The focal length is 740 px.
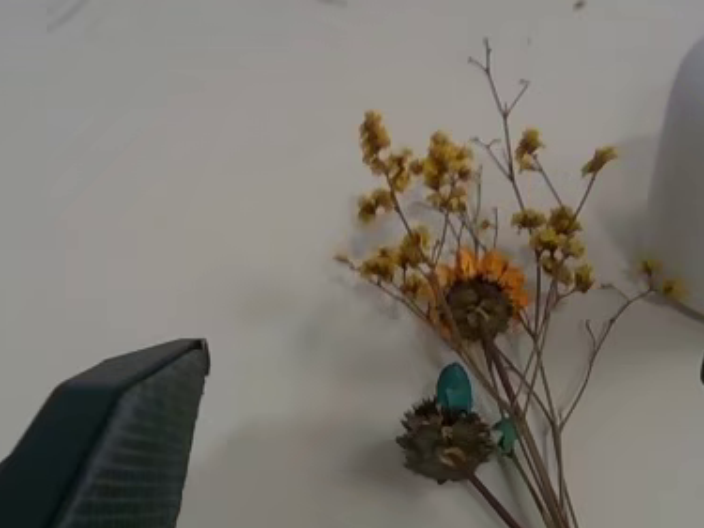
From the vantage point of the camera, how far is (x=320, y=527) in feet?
0.724

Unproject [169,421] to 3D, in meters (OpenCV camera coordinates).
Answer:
(-0.022, 0.019, 0.089)

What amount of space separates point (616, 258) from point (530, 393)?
0.075 meters

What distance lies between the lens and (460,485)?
22.2cm

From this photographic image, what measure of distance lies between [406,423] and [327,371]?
0.160 ft

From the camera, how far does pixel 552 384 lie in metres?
0.244

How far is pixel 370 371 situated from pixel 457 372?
0.133 feet

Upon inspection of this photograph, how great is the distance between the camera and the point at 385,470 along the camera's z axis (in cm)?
23.1

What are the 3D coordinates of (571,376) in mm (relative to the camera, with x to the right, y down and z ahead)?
(74, 38, 245)

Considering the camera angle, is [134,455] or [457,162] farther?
[457,162]

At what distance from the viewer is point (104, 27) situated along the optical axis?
549 millimetres

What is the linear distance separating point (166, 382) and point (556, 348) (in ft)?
0.629

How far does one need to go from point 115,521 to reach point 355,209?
0.868 ft

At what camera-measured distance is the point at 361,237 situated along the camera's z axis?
0.317 m

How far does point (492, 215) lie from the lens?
1.024 feet

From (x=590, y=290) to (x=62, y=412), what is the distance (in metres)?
0.231

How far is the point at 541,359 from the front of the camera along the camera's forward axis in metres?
0.253

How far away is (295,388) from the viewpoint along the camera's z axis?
0.862ft

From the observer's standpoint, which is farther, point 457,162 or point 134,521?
point 457,162

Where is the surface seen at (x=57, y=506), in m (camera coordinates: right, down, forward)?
(-0.025, 0.021, 0.063)
